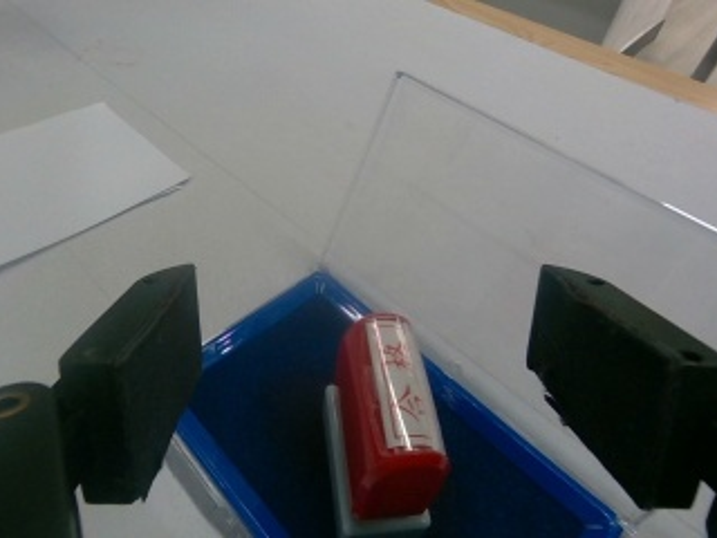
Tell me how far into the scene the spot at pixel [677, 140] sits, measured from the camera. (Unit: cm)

33.3 cm from the camera.

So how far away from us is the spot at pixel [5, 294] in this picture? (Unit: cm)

Approximately 19.4 cm.

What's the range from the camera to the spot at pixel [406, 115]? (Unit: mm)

Around 191 mm.

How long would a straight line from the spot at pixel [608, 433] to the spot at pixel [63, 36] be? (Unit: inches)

Around 17.0 in.

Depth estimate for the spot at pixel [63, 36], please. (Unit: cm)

Somewhere near 35.4 cm.

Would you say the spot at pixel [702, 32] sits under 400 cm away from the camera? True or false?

true

